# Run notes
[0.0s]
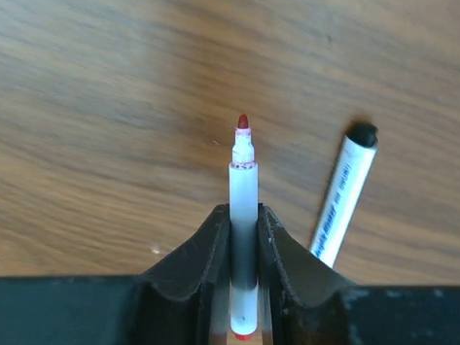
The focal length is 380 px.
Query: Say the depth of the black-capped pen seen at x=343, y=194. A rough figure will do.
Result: Approx. 7 inches
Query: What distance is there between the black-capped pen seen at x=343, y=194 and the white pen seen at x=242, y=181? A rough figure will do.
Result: Approx. 3 inches
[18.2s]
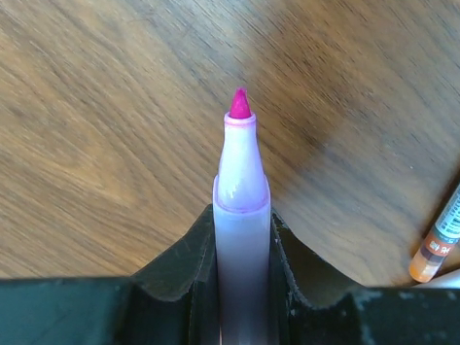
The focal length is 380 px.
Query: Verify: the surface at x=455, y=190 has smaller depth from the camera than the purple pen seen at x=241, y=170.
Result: No
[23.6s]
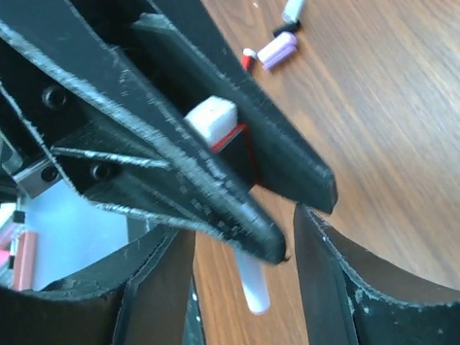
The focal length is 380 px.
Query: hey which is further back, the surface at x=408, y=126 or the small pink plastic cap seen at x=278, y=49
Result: The small pink plastic cap seen at x=278, y=49
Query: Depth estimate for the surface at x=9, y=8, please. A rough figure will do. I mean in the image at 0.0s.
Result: Approx. 5 inches
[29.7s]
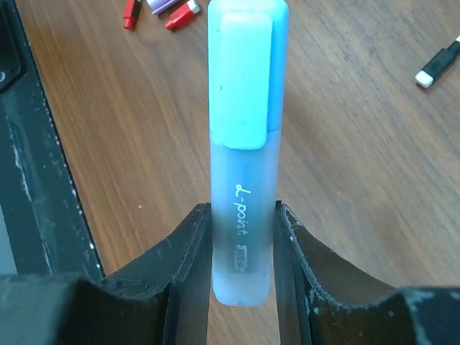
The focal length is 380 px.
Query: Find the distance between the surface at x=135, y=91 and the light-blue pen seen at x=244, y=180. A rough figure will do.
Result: Approx. 13 inches
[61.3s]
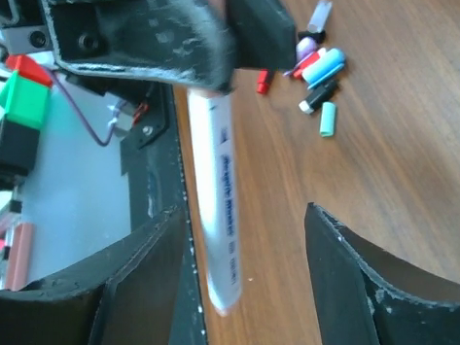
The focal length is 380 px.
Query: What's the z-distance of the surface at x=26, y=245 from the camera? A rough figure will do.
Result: Approx. 30 inches
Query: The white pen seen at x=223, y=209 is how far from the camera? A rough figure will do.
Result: Approx. 5 inches
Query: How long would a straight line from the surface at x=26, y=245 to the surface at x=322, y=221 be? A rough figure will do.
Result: Approx. 30 inches
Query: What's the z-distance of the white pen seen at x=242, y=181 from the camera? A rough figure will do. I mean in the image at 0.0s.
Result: Approx. 5 inches
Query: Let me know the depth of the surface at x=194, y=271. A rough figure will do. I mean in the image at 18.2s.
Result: Approx. 3 inches
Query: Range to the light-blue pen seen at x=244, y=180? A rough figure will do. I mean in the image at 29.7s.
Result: Approx. 5 inches
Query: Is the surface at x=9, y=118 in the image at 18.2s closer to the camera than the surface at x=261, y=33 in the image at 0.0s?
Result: No
